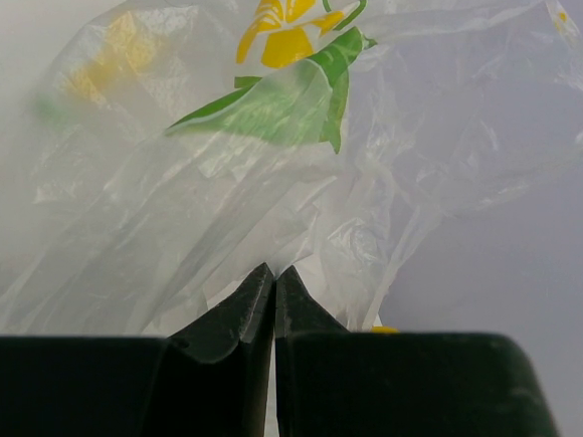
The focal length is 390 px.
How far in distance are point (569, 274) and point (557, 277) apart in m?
0.015

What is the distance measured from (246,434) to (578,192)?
0.574m

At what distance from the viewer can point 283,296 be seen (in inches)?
4.17

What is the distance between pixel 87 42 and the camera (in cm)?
23.6

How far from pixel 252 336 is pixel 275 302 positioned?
0.022m

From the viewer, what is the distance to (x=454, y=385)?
3.2 centimetres

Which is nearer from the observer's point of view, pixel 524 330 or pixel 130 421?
pixel 130 421

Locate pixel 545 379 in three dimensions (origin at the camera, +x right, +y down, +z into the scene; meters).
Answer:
(0.369, 0.234, 0.560)

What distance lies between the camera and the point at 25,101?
0.208 meters

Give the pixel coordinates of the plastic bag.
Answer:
[275, 159]

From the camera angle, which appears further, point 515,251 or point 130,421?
point 515,251

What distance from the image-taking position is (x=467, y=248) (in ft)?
1.840

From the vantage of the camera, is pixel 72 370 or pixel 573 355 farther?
pixel 573 355

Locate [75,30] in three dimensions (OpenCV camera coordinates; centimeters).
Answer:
(-14.0, -12.2, 25.5)

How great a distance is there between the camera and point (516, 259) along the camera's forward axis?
0.543 m

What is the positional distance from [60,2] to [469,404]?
12.37 inches

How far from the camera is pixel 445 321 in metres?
0.593

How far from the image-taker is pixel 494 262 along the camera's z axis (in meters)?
0.554
